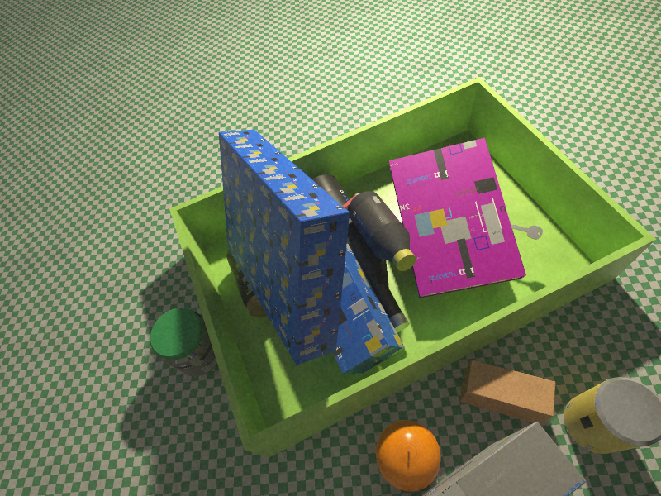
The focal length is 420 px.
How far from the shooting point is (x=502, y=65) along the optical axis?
0.950 m

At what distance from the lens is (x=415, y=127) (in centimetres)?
78.4

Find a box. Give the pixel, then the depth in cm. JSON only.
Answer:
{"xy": [285, 241], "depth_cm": 43.3}

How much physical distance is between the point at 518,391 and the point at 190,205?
0.561 meters

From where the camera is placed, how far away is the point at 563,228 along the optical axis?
2.345 ft

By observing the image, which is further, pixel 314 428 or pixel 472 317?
pixel 472 317

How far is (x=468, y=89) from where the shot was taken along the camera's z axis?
2.508ft

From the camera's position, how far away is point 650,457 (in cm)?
53.9

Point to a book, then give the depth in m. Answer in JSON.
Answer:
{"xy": [455, 219], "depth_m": 0.644}

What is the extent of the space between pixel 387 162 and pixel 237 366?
477 millimetres

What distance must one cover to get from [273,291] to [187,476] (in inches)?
12.33

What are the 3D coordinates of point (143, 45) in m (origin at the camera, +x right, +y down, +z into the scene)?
(-0.524, -0.568, 1.169)

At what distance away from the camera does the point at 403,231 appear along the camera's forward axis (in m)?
0.597

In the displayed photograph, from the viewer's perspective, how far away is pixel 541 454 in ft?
1.223

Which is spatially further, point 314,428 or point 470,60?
point 470,60

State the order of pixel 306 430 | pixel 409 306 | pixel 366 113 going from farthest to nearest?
pixel 366 113 > pixel 409 306 > pixel 306 430

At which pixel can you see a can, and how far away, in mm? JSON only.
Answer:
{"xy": [614, 417], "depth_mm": 471}

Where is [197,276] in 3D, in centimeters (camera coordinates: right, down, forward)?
(-19.7, 4.2, 62.1)

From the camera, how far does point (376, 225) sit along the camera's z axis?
23.83 inches

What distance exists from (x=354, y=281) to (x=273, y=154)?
0.656ft
